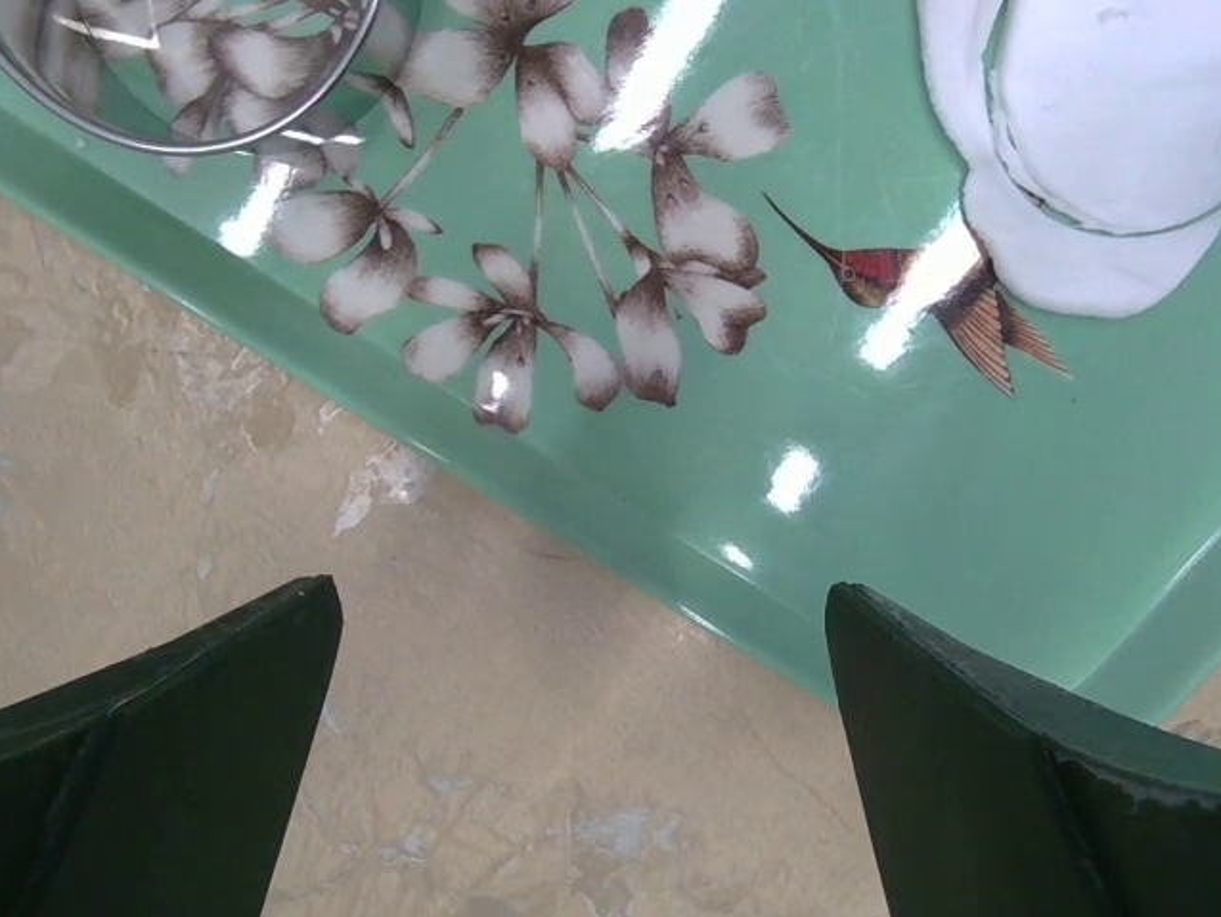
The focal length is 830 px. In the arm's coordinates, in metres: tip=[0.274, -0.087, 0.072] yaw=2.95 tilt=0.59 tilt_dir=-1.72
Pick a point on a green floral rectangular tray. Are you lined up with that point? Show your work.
Green floral rectangular tray: at (1080, 479)
Going straight down, the gripper lands at: (593, 510)
Error right in the picture ≈ 0.123 m
Error up in the picture ≈ 0.008 m
Picture right, in the arm's axes = (cos(yaw), sin(yaw)) = (cos(2.95), sin(2.95)) = (-0.982, 0.190)
Picture up, in the arm's axes = (-sin(yaw), cos(yaw)) = (-0.190, -0.982)
Move = error right * picture right + error up * picture up = 0.123 * (-0.982, 0.190) + 0.008 * (-0.190, -0.982) = (-0.122, 0.016) m
Target = tip + move = (0.274, -0.087) + (-0.122, 0.016) = (0.152, -0.071) m
Distance to move = sqrt((-0.122)^2 + 0.016^2) = 0.123 m
Lined up (within 0.02 m)? 0.123 >= 0.02, so no
